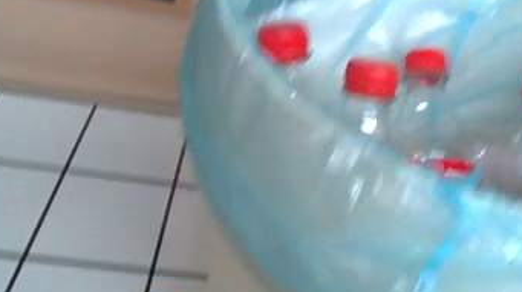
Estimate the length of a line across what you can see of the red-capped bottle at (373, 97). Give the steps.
Real size ≈ 2.8 cm
Edges: (343, 90), (393, 102)
Size in pixels = √((393 - 343)² + (102 - 90)²) = 51 px
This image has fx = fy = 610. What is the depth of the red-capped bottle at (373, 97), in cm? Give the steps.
Distance = focal length × real size / size in pixels = 610 × 2.8 / 51 = 33.5 cm
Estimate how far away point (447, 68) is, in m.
0.420
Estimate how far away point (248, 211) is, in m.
0.241
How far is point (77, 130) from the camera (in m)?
0.598
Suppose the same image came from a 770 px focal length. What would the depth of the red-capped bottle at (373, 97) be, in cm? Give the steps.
Distance = focal length × real size / size in pixels = 770 × 2.8 / 51 = 42.3 cm
